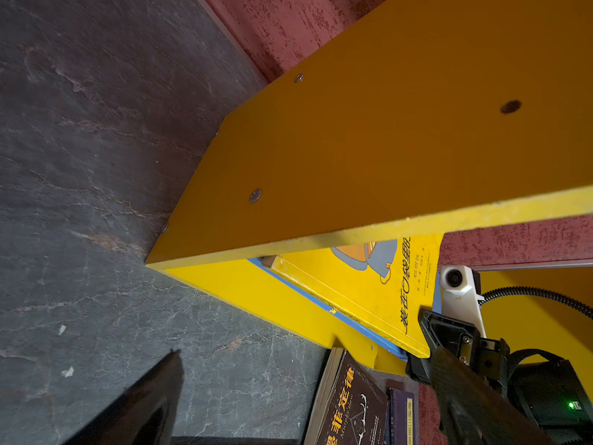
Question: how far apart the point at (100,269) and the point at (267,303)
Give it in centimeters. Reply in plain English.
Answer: Measured point to point, the point at (100,269) and the point at (267,303) are 18.3 cm apart.

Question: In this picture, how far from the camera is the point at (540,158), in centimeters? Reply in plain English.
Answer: In this image, the depth of the point at (540,158) is roughly 6.9 cm.

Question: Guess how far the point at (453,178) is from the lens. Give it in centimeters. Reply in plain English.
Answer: The point at (453,178) appears at a camera distance of 8.3 cm.

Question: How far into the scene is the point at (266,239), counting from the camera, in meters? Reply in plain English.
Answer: The range from the camera to the point at (266,239) is 0.135 m.

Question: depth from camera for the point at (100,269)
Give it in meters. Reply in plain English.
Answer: The depth of the point at (100,269) is 0.212 m.

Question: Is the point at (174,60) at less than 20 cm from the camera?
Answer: no

